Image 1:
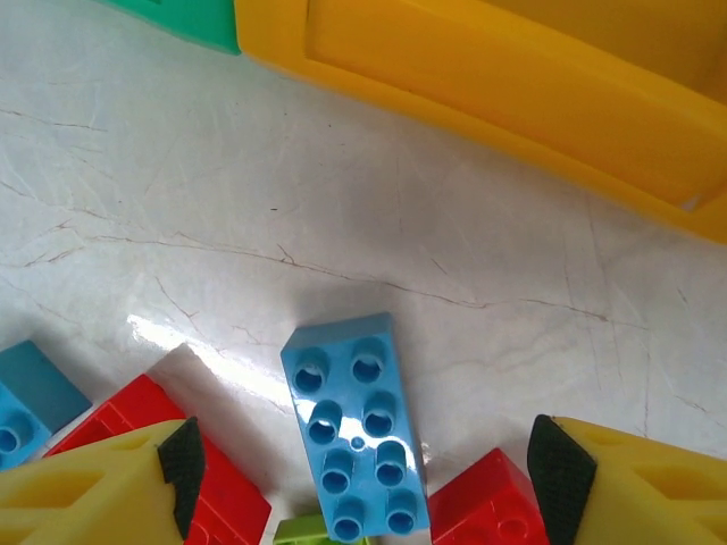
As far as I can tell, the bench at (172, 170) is 13.6 cm from the camera.
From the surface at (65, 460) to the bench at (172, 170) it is 8.9 cm.
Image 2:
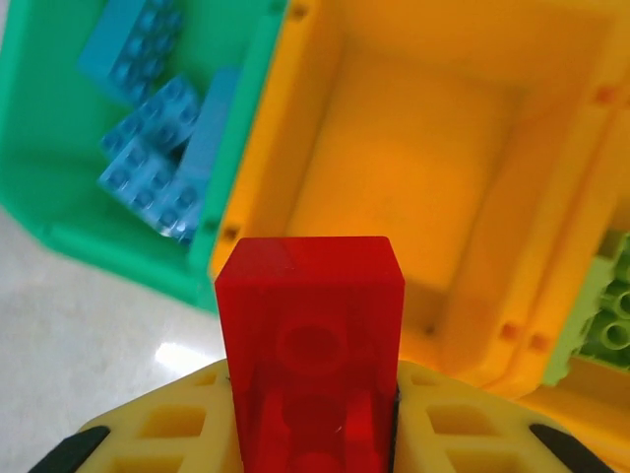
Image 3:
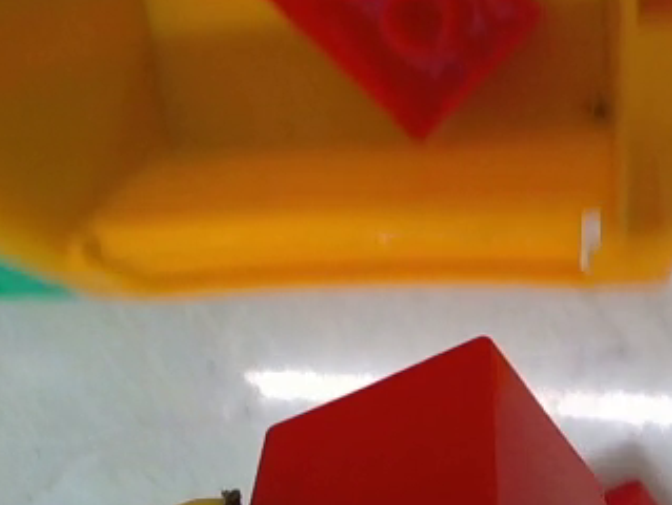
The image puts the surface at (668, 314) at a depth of 18.0 cm.
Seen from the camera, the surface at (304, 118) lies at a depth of 18.4 cm.
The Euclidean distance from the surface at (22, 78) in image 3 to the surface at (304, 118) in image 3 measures 5.9 cm.
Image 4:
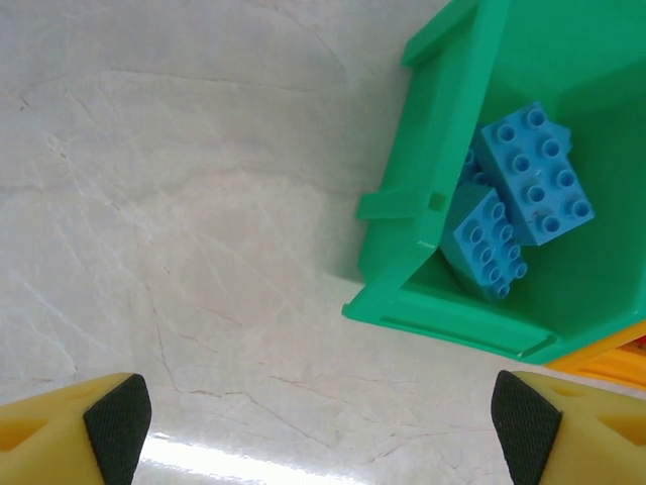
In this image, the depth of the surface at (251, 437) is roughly 21.1 cm.
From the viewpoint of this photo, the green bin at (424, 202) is 14.5 cm away.
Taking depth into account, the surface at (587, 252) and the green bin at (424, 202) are 11.8 cm apart.
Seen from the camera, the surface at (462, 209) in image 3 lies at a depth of 14.0 cm.
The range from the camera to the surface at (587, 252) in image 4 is 20.3 cm.
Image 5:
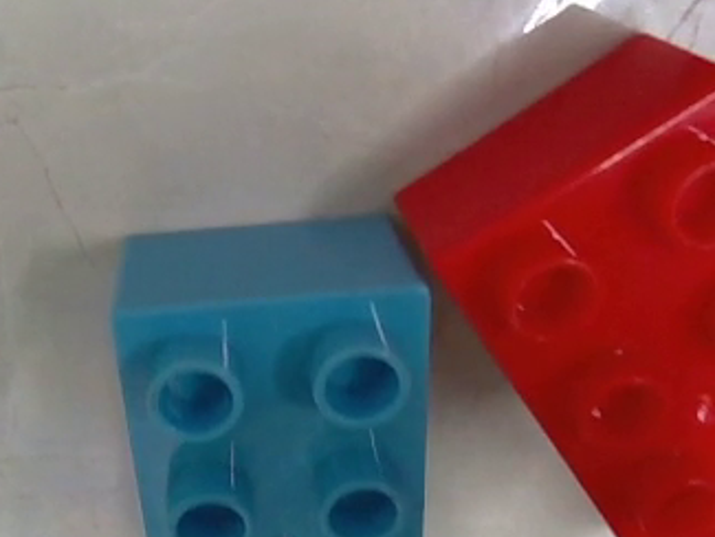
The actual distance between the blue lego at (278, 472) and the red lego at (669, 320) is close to 4.3 cm.
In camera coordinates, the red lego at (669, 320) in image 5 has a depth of 9.1 cm.
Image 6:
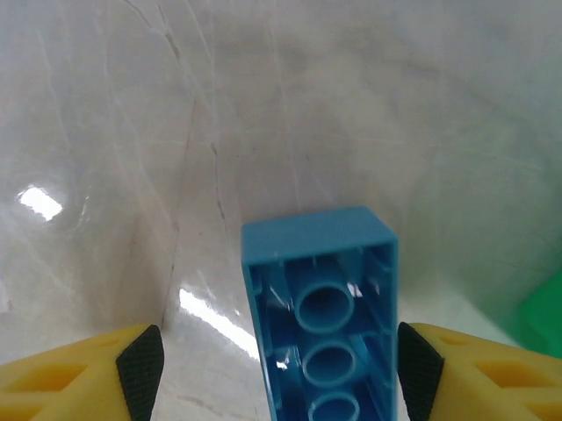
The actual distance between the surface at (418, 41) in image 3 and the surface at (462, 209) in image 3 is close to 3.4 cm.
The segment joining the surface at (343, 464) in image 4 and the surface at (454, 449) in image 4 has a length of 7.2 cm.
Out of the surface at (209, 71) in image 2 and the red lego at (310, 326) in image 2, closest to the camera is the red lego at (310, 326) in image 2.
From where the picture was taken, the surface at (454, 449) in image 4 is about 24.2 cm away.
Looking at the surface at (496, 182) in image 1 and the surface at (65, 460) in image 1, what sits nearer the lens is the surface at (65, 460) in image 1.
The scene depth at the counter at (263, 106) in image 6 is 8.0 cm.
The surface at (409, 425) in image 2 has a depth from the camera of 6.2 cm.
